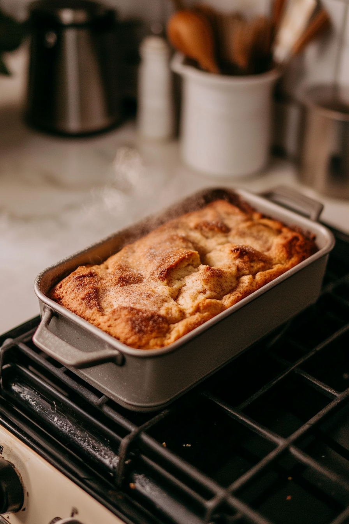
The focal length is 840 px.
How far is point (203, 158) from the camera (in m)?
1.107
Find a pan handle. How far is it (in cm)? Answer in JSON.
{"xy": [69, 350], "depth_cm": 70.8}
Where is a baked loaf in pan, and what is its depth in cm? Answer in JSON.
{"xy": [182, 273], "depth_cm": 80.3}
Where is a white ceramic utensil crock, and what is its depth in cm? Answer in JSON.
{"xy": [224, 120], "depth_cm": 106.5}
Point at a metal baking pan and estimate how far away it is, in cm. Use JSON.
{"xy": [203, 341], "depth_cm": 72.7}
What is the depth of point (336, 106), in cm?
105.7
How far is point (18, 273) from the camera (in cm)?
92.3
